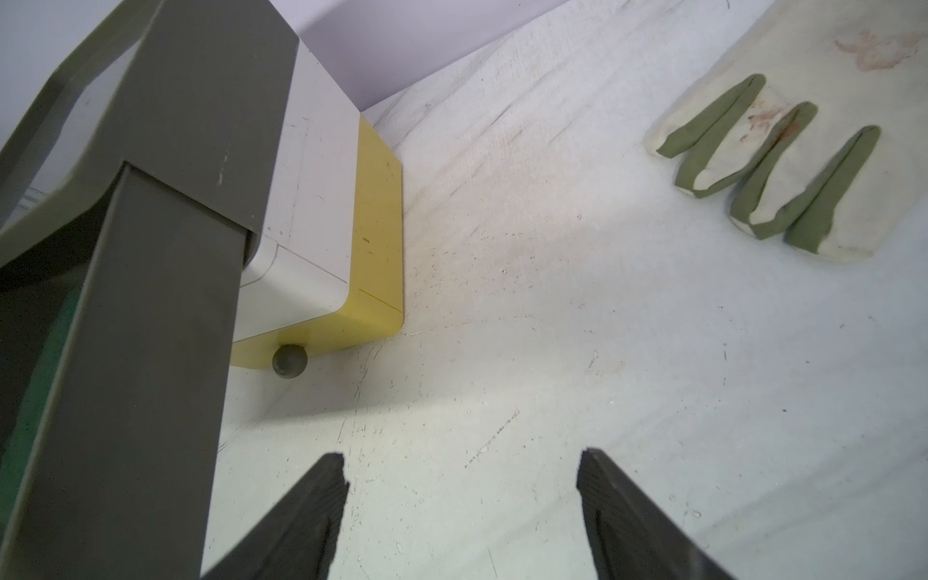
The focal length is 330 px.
Hand frame: the green-fingered glove seen at (783,161)'s up/down offset from the tool axis?
Answer:
Up 6.0 centimetres.
how far do I still have to push forward to be even with the green-fingered glove seen at (783,161)
Answer:
15.5 centimetres.
How far apart sideways are the gripper tips and the green-fingered glove seen at (783,161), and in what direction?
Answer:
Right 20.5 centimetres.
